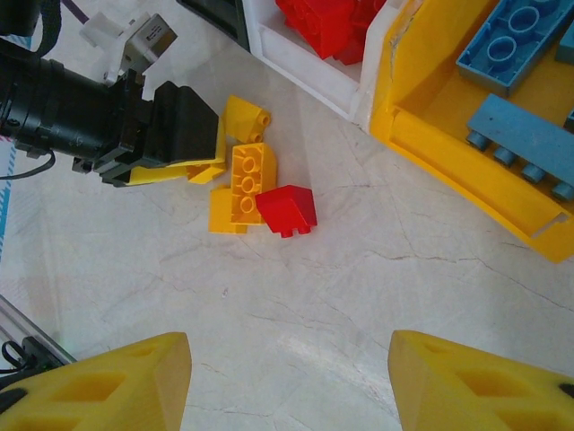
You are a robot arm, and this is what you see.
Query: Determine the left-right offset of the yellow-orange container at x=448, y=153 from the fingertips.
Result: 8.5cm to the right, approximately.
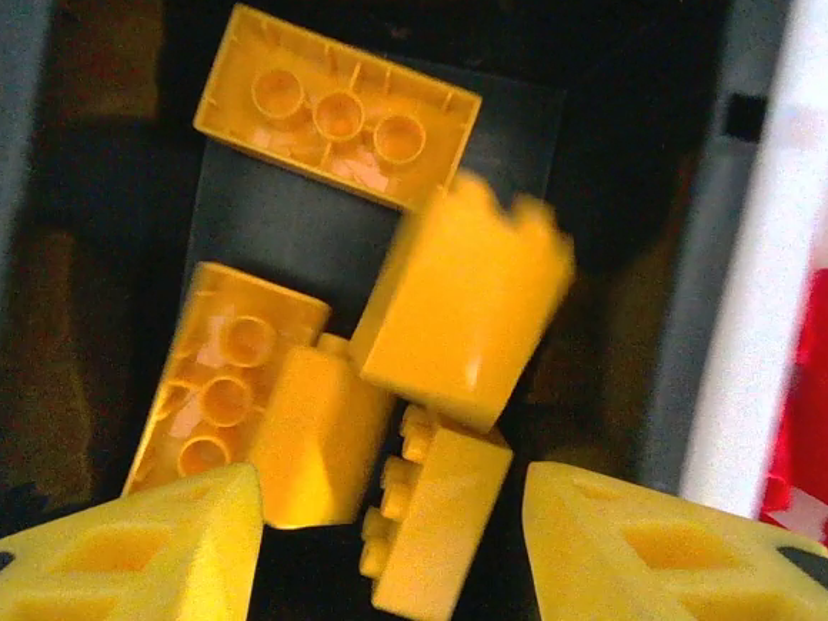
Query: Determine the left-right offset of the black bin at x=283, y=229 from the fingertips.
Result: 3.1cm to the left, approximately.
